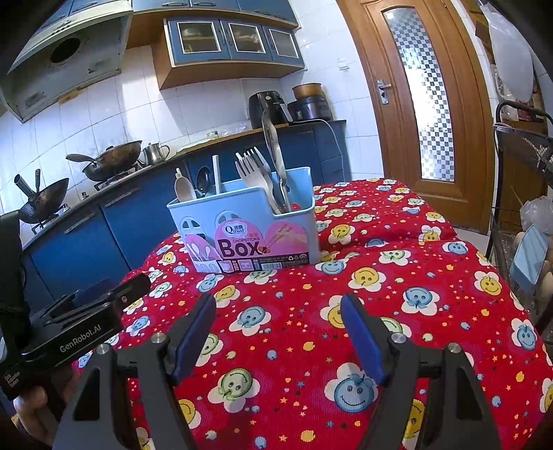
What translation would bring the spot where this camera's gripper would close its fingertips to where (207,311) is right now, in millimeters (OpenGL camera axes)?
(-37, 1, 30)

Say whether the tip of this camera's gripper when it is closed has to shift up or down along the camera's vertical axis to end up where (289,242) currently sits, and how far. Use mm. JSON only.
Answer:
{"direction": "up", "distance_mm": 35}

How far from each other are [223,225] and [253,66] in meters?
1.47

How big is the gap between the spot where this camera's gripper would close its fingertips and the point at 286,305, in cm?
7.7

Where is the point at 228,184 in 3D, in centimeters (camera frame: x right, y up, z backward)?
(-6.7, 7.9, -28.5)

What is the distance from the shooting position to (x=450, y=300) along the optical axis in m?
0.14

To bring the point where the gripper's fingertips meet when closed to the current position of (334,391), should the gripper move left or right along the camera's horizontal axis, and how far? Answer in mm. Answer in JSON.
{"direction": "right", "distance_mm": 37}

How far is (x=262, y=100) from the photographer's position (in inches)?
44.68

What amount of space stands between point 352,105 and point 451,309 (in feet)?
5.26

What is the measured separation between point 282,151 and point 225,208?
3.123 ft

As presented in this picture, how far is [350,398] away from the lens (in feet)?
0.33

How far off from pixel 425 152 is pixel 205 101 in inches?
60.06

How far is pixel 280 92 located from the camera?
5.104ft

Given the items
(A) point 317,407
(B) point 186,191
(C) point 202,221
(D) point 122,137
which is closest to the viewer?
(A) point 317,407

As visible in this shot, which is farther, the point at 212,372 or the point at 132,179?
the point at 132,179

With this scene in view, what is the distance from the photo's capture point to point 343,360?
13.0cm

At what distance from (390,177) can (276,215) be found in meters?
1.45

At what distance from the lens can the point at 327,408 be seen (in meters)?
0.10

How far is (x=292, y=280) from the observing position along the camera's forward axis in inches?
9.16

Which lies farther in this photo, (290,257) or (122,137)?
(122,137)

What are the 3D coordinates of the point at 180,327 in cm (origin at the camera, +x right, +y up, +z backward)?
(-4.2, -3.8, -8.0)

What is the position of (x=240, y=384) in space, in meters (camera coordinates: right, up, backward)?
(-0.028, -0.109, -0.133)

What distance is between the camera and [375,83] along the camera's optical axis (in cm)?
103.0

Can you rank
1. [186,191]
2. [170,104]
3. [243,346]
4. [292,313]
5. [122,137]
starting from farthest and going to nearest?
[170,104]
[122,137]
[186,191]
[292,313]
[243,346]

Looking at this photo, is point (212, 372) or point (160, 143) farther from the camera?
point (160, 143)

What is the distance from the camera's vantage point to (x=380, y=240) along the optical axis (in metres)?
0.28

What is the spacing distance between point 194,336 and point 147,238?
772 mm
